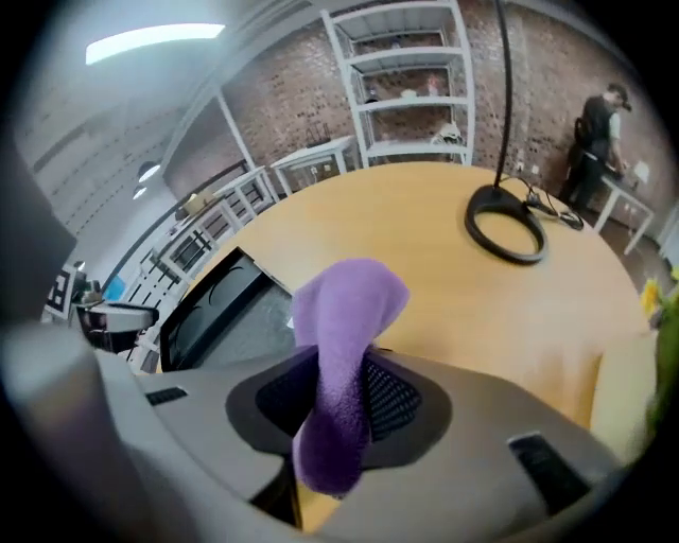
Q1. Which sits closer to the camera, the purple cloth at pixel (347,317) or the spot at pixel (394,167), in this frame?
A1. The purple cloth at pixel (347,317), by the look of it.

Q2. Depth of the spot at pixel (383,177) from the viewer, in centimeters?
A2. Somewhere near 38.8 centimeters.

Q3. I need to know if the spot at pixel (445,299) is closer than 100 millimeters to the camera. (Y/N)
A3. N.

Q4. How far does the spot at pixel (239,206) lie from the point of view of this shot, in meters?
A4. The depth is 2.544 meters.

